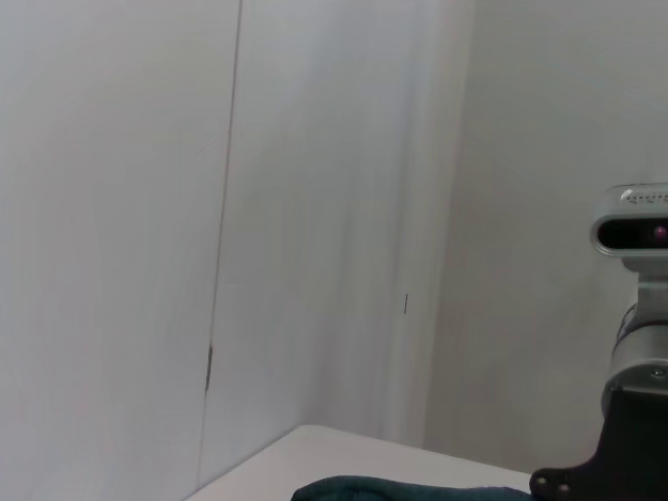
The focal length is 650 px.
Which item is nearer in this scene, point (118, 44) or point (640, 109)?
point (118, 44)

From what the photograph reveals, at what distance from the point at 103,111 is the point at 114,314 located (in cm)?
14.7

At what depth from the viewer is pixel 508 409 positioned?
1.573 m

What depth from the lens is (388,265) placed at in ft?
3.739

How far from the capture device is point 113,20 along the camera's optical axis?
0.441m

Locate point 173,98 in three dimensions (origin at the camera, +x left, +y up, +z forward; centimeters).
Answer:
(12.6, 11.9, 51.2)

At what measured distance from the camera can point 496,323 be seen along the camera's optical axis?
1576 mm

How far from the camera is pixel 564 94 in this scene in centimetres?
152.2

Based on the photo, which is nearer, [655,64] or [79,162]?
[79,162]

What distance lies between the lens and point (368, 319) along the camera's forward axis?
3.498ft

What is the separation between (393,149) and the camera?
1077 mm

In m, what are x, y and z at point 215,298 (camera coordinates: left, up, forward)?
(0.111, -0.045, 0.609)

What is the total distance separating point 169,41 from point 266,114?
0.556 ft

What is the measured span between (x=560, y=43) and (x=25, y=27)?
138.7 centimetres

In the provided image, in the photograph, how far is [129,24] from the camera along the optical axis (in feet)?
1.495

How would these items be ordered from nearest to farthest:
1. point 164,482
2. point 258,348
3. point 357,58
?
point 164,482
point 258,348
point 357,58

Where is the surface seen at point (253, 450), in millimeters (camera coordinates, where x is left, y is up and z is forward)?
(91, -226, 737)

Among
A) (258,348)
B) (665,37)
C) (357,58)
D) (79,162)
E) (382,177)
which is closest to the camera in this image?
(79,162)

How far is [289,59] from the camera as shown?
68.6 centimetres

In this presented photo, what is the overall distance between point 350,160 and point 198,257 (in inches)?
14.77

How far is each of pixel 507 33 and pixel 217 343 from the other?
122.5 centimetres

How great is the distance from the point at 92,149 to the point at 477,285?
4.159 ft

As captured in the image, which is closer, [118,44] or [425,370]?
[118,44]
